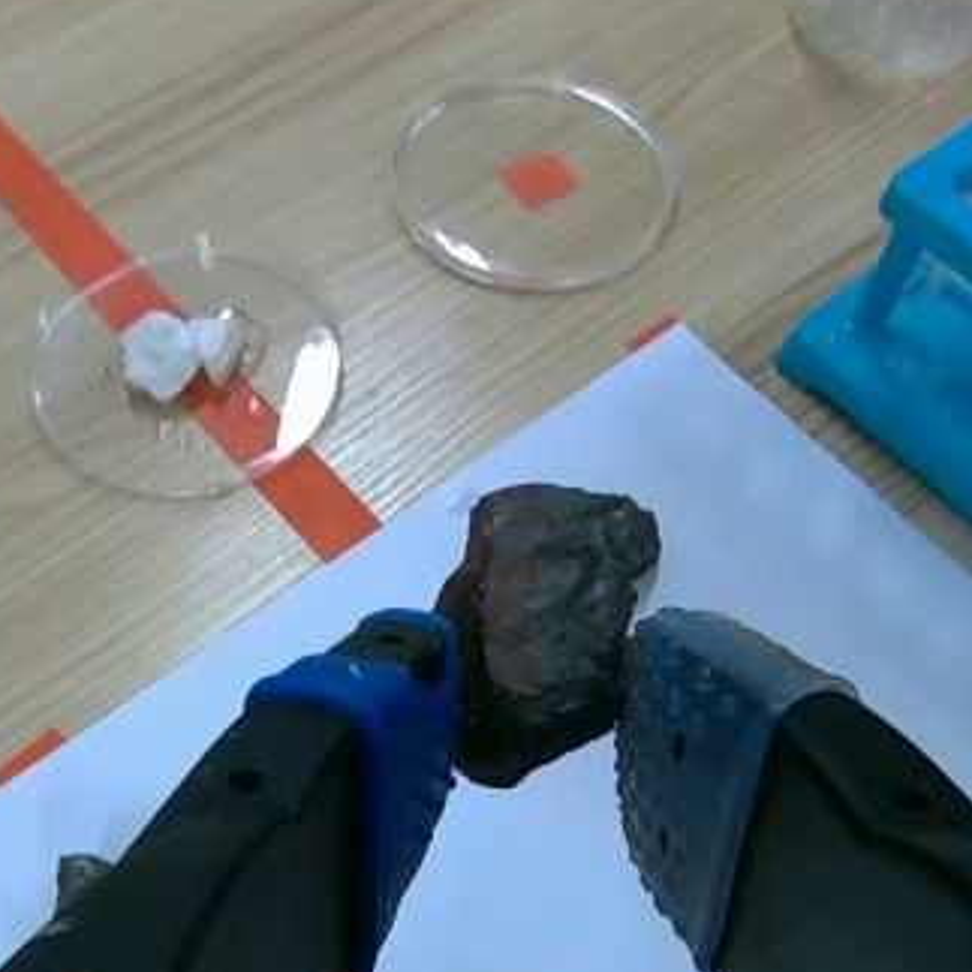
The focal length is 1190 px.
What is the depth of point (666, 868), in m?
0.135
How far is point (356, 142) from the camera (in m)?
0.391
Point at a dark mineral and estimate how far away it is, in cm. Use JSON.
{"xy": [540, 600], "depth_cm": 13.1}
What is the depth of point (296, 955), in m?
0.107
